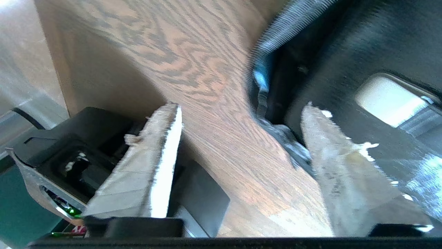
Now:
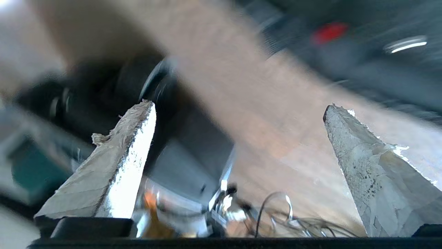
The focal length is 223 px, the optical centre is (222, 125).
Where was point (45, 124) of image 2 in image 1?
[57, 186]
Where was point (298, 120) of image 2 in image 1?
[291, 189]
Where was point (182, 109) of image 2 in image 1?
[185, 168]
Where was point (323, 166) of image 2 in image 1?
[308, 228]
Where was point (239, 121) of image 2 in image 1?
[235, 180]
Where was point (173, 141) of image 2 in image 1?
[178, 205]
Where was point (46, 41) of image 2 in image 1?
[50, 79]
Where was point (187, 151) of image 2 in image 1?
[189, 214]
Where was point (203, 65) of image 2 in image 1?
[211, 132]
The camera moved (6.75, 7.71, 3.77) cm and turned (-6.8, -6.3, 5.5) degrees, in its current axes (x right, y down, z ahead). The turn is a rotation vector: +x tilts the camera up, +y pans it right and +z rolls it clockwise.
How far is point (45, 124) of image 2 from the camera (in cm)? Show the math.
Same point in image 1: (57, 186)
Lens distortion: small
Corrected for the turn = (57, 186) rotated by (6.8, 6.3, -5.5) degrees = (101, 168)
Shift in x = 101 - 45 = 56 px
Pixels from centre = 101 - 222 = -121 px
Depth = (focal length * move right - pixels from centre * move ahead) / shift = (223 * 6.75 - (-121) * 3.77) / 56 = (1505.25 - (-456.17)) / 56 = 1961.42 / 56 = 35.0 cm
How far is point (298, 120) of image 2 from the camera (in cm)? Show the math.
Same point in image 1: (291, 189)
Lens distortion: small
Corrected for the turn = (291, 189) rotated by (6.8, 6.3, -5.5) degrees = (322, 155)
Shift in y = 155 - 120 = 35 px
Pixels from centre = 155 - 125 = 30 px
Depth = (focal length * move down - pixels from centre * move ahead) / shift = (223 * 7.71 - 30 * 3.77) / 35 = (1719.33 - 113.1) / 35 = 1606.23 / 35 = 45.9 cm
